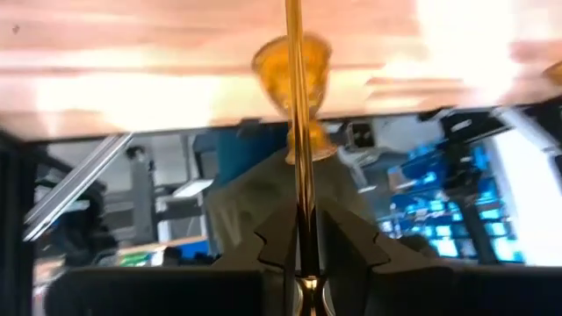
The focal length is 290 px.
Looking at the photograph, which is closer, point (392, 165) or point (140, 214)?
point (140, 214)

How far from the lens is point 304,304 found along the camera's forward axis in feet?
0.268

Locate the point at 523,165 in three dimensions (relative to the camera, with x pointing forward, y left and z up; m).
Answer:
(3.016, -2.586, -0.046)

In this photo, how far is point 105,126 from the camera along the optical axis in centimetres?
33.9

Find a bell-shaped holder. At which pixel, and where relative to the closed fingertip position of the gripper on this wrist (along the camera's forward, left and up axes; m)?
(274, 72), offset (0.132, 0.017, 0.095)

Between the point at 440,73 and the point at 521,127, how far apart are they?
13.63 inches

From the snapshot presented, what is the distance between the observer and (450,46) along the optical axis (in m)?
0.290

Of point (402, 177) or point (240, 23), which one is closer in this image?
point (240, 23)

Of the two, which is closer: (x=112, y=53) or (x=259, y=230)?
(x=259, y=230)

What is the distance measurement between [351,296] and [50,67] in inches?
10.81

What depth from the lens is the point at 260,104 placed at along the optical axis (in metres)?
0.353

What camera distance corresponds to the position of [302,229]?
8.7 cm

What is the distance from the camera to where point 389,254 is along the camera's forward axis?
62 mm

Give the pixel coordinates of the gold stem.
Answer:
(297, 114)

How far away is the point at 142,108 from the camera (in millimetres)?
313

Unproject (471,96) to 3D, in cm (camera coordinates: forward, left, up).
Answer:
(46.1, -30.8, 10.5)

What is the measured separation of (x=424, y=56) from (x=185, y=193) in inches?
47.91

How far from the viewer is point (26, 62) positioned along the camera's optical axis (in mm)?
213

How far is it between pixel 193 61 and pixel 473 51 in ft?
0.981
